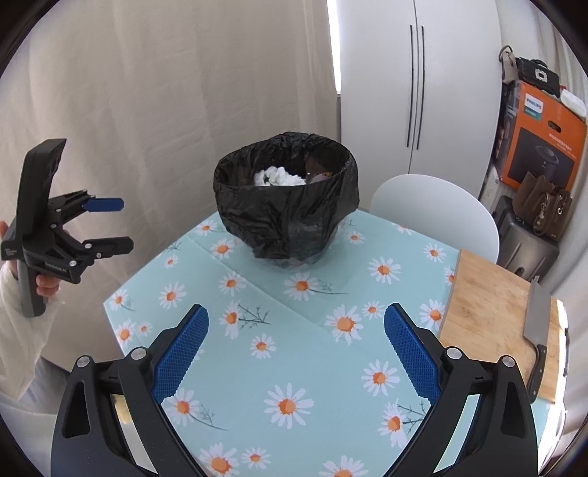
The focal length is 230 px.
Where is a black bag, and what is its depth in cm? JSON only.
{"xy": [289, 222], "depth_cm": 30.8}
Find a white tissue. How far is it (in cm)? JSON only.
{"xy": [276, 176], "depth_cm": 45.7}
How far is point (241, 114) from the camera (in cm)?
74.9
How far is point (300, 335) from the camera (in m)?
0.327
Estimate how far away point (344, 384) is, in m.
0.263
